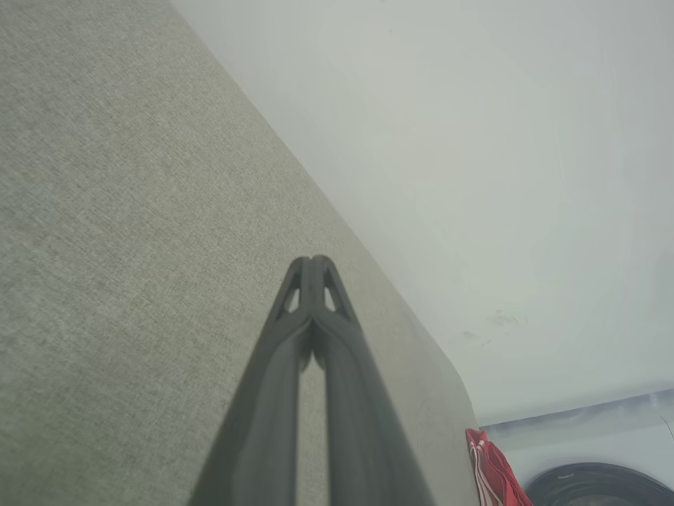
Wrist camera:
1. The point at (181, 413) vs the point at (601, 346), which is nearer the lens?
the point at (181, 413)
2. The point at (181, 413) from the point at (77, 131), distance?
about 15.8 cm
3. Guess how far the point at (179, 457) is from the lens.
about 16.4 cm
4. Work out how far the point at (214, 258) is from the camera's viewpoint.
about 22.3 cm
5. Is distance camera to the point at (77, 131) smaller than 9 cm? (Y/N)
N
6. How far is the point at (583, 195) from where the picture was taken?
about 65.0 cm
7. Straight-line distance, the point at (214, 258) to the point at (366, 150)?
about 47.4 cm
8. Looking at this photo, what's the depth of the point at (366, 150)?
about 63.2 cm
